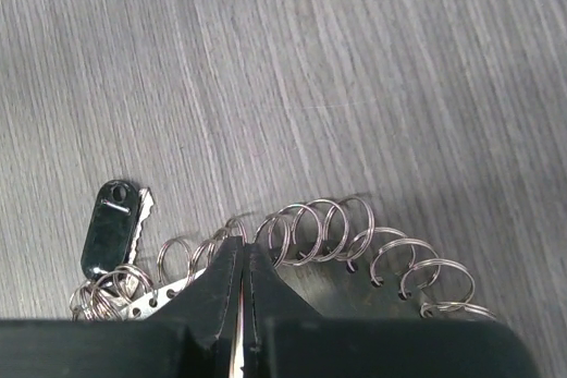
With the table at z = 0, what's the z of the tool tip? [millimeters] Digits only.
17

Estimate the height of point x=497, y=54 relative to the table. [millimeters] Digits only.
0

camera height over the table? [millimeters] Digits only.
156

